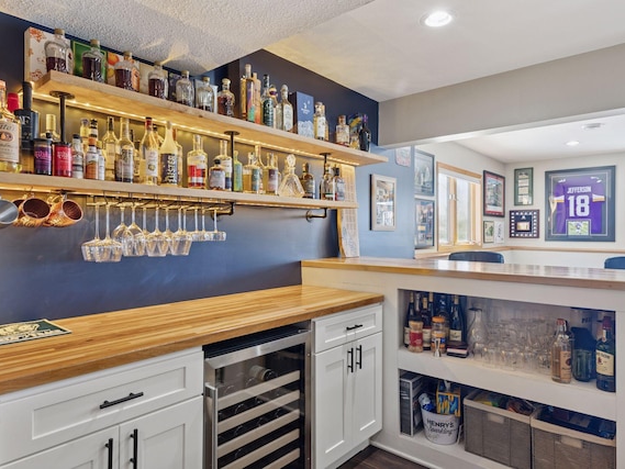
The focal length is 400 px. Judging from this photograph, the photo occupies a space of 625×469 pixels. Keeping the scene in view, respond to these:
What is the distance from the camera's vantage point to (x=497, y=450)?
1991 millimetres

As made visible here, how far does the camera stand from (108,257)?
1.51 meters

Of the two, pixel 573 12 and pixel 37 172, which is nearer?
pixel 37 172

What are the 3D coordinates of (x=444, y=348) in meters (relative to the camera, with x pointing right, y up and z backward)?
(0.74, -0.64, -2.20)

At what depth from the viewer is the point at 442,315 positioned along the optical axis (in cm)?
228

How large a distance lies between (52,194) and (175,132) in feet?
2.06

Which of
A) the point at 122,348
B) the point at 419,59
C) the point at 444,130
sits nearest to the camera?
the point at 122,348

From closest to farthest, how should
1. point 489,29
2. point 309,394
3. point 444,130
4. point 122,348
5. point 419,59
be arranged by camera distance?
point 122,348, point 309,394, point 489,29, point 419,59, point 444,130

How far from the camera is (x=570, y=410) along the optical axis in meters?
1.76

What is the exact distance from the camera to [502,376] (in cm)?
193

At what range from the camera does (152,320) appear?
1.63m

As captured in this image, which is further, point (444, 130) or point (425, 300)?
point (444, 130)

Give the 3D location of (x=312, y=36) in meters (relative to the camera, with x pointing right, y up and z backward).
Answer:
(0.00, 1.15, -2.29)

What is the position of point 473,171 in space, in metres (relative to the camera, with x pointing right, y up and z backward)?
(2.20, 0.85, -5.36)

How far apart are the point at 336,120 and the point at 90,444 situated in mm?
2492

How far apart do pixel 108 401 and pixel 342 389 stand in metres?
1.15

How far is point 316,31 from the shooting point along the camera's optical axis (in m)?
2.22

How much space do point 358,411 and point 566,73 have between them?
2446mm

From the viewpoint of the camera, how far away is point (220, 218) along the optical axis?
86.8 inches

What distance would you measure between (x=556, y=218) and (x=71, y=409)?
6.60 meters

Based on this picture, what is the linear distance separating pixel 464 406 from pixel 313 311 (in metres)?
1.05

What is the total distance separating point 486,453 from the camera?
203 centimetres

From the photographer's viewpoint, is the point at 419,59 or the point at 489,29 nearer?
the point at 489,29
